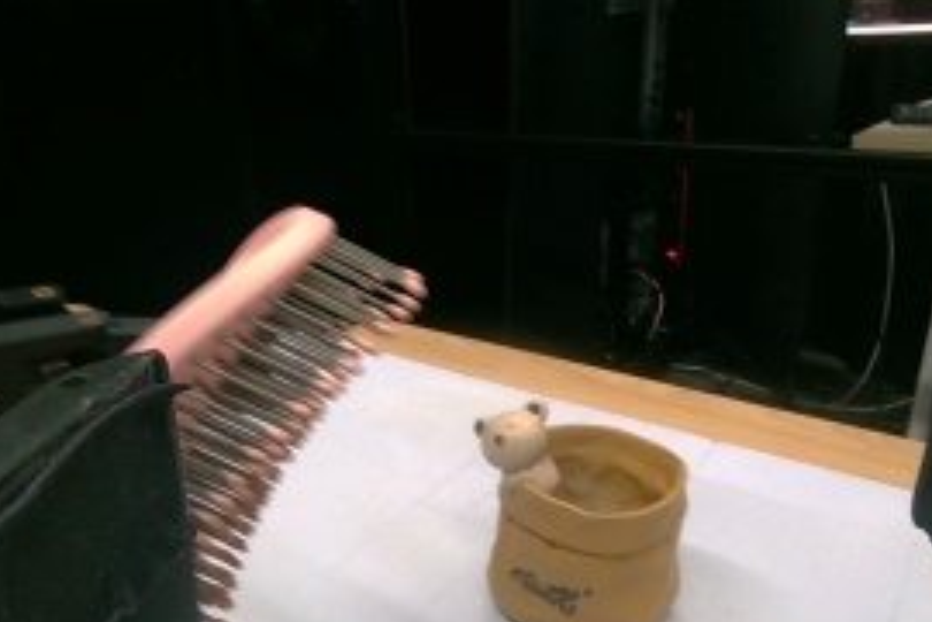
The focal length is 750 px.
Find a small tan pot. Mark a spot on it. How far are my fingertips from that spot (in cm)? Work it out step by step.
Where the fingertips would meet: pixel (544, 413), depth ≈ 11.2 cm
Small tan pot: pixel (585, 551), depth ≈ 29.4 cm
Ahead = object depth - fingertip depth = 29.4 - 11.2 = 18.2 cm
Right of the fingertips ≈ 3.1 cm
Down from the fingertips ≈ 6.8 cm
Distance = √(ahead² + right² + down²) = √(18.2² + 3.1² + 6.8²) = 19.7 cm
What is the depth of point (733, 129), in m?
1.786
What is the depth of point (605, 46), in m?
1.659
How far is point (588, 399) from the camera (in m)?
0.576
